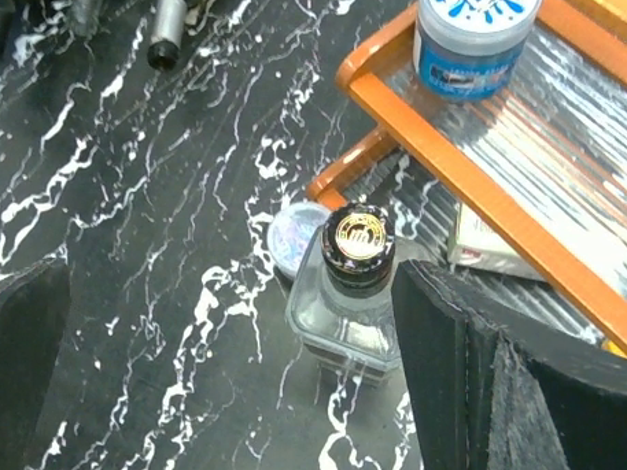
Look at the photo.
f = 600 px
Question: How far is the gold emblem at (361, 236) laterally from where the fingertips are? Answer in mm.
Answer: Just about 46 mm right.

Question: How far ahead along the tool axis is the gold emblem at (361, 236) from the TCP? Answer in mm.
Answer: Something like 52 mm.

